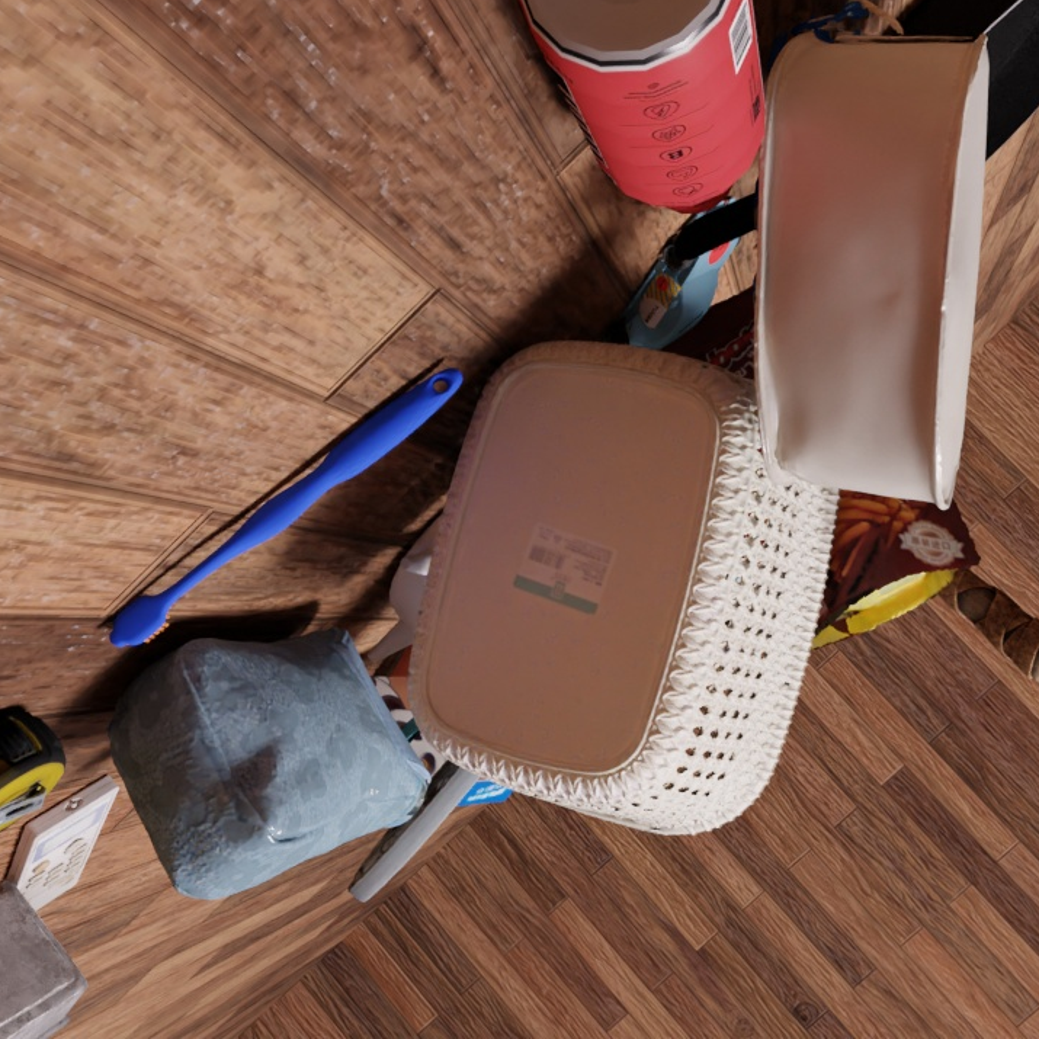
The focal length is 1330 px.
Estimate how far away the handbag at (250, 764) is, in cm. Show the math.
Edges: (132, 803), (381, 697)
Actual span ≈ 13.5 cm
Span in pixels = √((381 - 132)² + (803 - 697)²) = 271 px
Distance from the camera = focal length × actual span / span in pixels = 1330 × 13.5 / 271 = 66.3 cm
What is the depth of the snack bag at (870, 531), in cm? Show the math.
Edges: (741, 291), (902, 617)
Actual span ≈ 19.9 cm
Span in pixels = √((902 - 741)² + (617 - 291)²) = 364 px
Distance from the camera = focal length × actual span / span in pixels = 1330 × 19.9 / 364 = 72.7 cm
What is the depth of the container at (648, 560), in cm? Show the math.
Edges: (673, 354), (561, 808)
Actual span ≈ 23.0 cm
Span in pixels = √((673 - 561)² + (808 - 354)²) = 468 px
Distance from the camera = focal length × actual span / span in pixels = 1330 × 23.0 / 468 = 65.4 cm
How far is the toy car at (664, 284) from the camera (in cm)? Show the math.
Edges: (736, 199), (630, 345)
Actual span ≈ 9.6 cm
Span in pixels = √((736 - 630)² + (345 - 199)²) = 180 px
Distance from the camera = focal length × actual span / span in pixels = 1330 × 9.6 / 180 = 70.9 cm
